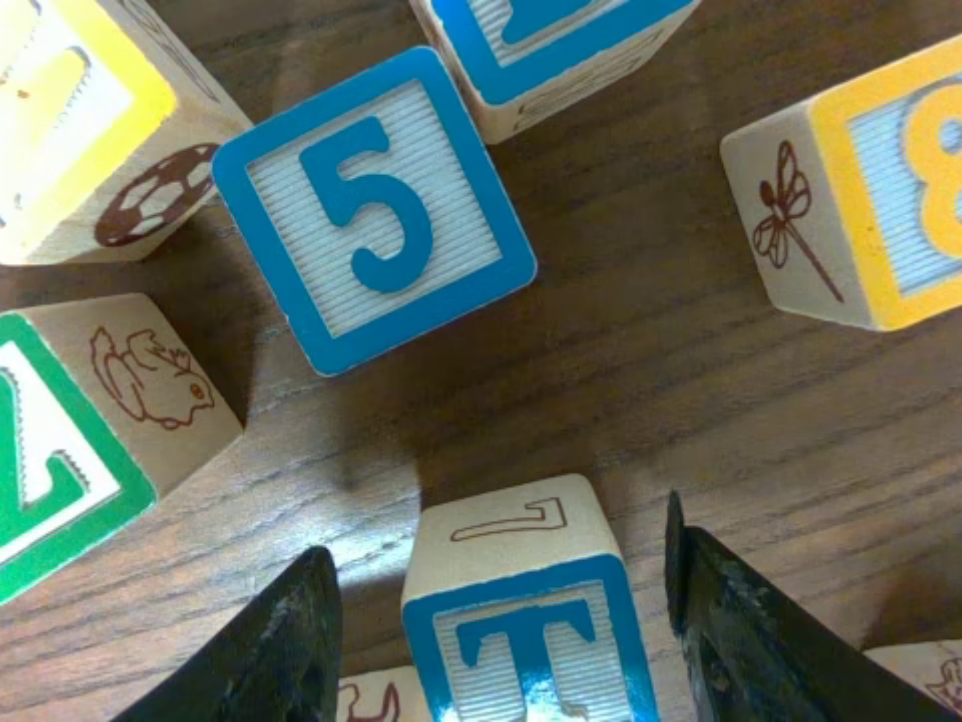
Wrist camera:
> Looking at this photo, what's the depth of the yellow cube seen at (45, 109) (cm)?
~7.2 centimeters
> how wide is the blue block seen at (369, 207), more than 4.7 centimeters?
no
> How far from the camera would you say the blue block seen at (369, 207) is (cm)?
~7.5 centimeters
